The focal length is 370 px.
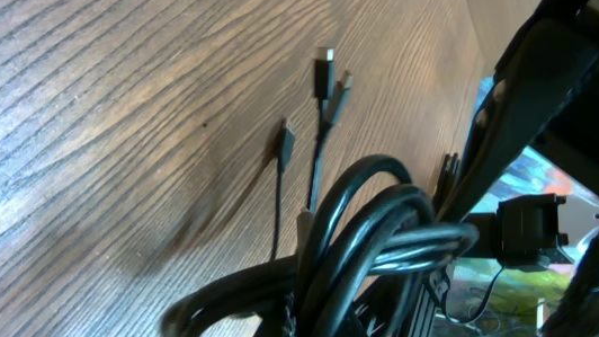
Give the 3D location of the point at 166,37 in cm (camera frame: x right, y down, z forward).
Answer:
(-8.3, -8.2, 23.6)

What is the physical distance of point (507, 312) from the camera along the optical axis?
58.37 inches

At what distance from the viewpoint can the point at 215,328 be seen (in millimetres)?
239

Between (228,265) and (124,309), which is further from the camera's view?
(228,265)

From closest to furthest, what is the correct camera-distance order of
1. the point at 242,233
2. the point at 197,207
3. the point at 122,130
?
the point at 122,130, the point at 197,207, the point at 242,233

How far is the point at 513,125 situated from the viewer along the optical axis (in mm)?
114

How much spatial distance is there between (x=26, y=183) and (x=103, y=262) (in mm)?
52

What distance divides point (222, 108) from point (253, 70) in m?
0.048

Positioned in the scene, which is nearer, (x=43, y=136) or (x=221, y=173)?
(x=43, y=136)

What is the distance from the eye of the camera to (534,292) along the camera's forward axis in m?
1.395

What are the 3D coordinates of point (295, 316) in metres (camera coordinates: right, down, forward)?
(-0.001, 0.032, 0.077)

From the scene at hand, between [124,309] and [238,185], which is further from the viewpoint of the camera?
[238,185]

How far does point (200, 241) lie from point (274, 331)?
17.9 cm

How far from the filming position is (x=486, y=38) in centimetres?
85.0

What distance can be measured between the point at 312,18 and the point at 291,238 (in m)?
0.210

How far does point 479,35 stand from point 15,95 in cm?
92.1

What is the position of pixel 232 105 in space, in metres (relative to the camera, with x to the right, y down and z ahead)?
(-0.048, -0.045, 0.270)

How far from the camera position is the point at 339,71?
381 millimetres

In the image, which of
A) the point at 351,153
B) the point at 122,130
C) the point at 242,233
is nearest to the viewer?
the point at 122,130

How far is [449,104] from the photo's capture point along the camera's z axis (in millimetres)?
649

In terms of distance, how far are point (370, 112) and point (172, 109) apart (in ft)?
0.827

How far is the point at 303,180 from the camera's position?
0.322 metres

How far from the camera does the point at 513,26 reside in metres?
0.804
